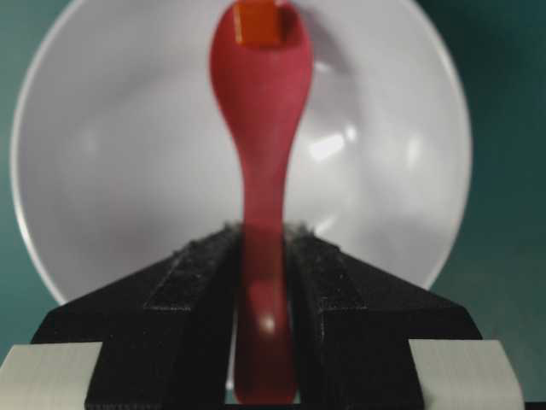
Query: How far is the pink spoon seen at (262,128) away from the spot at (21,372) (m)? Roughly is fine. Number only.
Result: 0.11
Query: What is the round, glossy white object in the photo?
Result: The round, glossy white object is a bowl.
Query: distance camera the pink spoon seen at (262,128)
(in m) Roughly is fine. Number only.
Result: 0.18
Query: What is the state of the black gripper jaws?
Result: Closed, holding an object
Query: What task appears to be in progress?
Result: Moving a small orange block with a spoon
